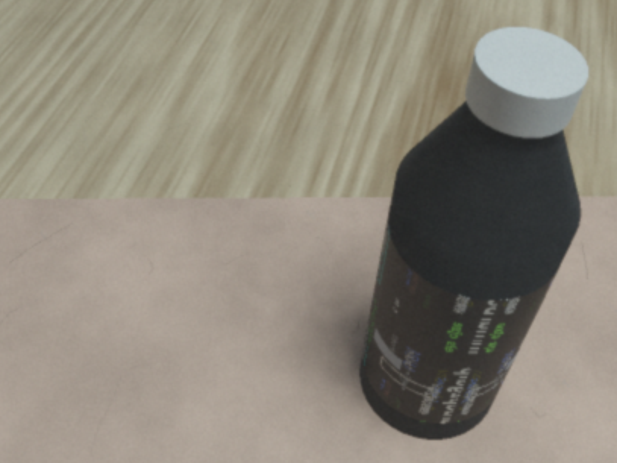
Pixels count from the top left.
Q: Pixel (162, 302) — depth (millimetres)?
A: About 338 millimeters.
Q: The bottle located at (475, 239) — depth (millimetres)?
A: About 211 millimeters.
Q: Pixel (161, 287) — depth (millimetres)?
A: About 344 millimeters.
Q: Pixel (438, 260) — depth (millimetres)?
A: About 220 millimeters.
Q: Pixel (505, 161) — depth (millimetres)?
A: About 202 millimeters.
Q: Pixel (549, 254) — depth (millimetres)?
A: About 216 millimeters.
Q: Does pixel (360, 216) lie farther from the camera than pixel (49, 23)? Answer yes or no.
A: No.
